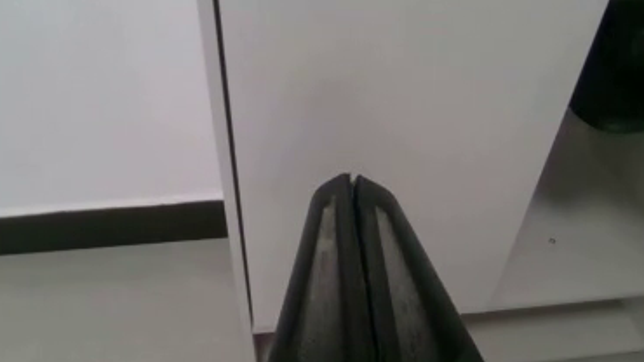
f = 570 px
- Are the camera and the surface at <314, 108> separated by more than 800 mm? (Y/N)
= N
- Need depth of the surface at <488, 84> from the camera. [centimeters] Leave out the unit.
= 43.6
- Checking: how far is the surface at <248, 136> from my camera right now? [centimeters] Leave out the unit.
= 43.5
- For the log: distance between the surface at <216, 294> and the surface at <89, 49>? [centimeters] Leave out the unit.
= 37.1
